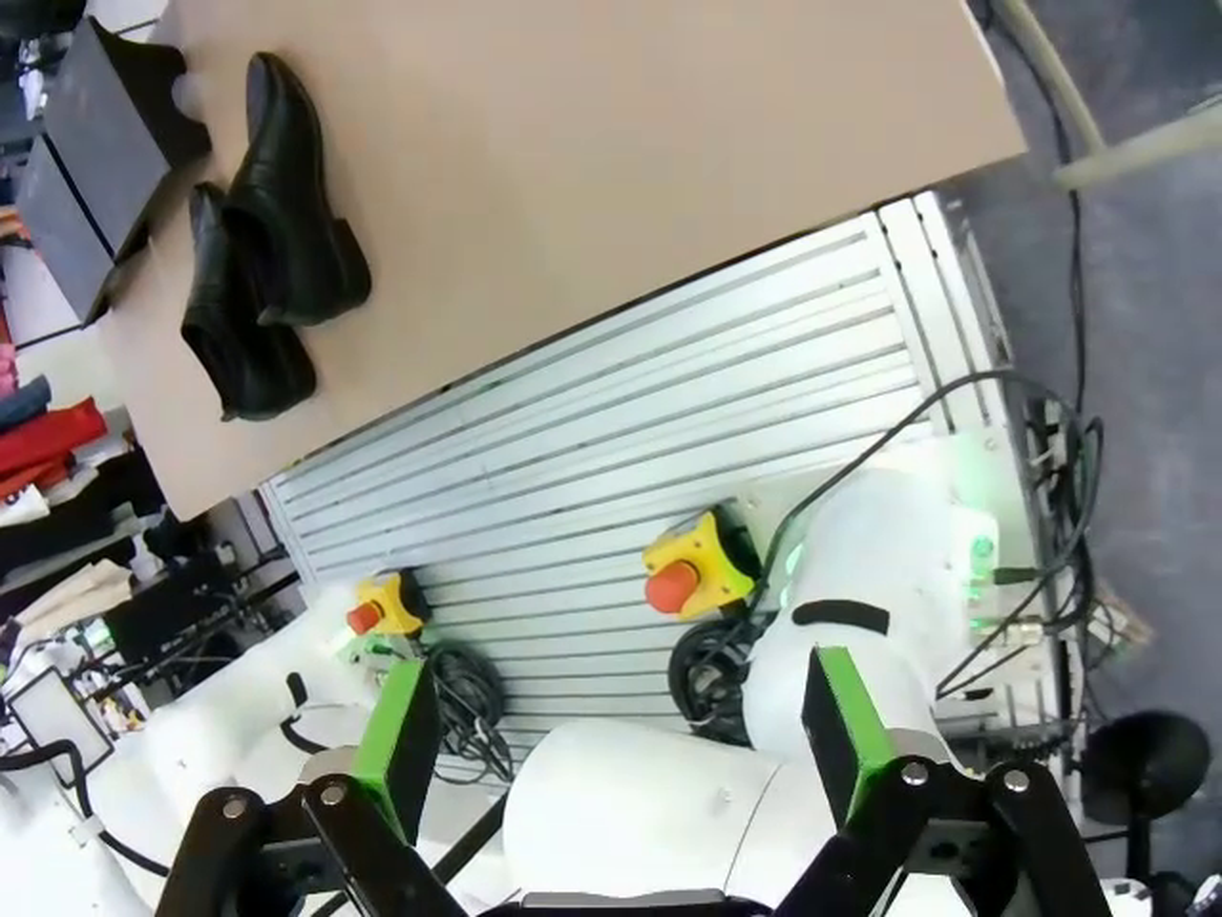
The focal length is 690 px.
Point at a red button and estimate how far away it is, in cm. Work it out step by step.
Pixel: (669, 591)
Edges: (656, 606), (688, 563)
Size in pixels = sqrt((688 - 656)^2 + (606 - 563)^2) = 54 px
True size ≈ 4.7 cm
Depth = focal length * true size / size in pixels = 690 * 4.7 / 54 = 60.1 cm
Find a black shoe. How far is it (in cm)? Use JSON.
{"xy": [260, 371], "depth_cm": 59.4}
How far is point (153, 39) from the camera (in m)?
0.60
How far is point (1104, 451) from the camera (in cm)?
104.3
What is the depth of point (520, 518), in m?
0.78
